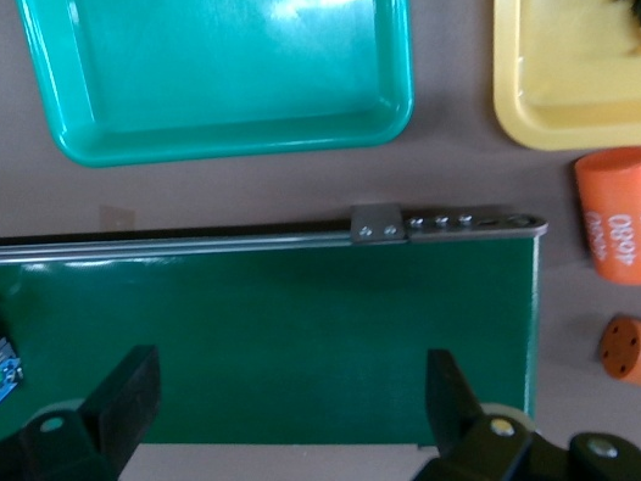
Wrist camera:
finger alignment to the cylinder located at <619, 179> ... Right 19 cm, then up 5 cm
finger alignment to the yellow tray located at <570, 79> ... Right 17 cm, then up 12 cm
finger alignment to the green tray located at <201, 27> ... Left 7 cm, then up 15 cm
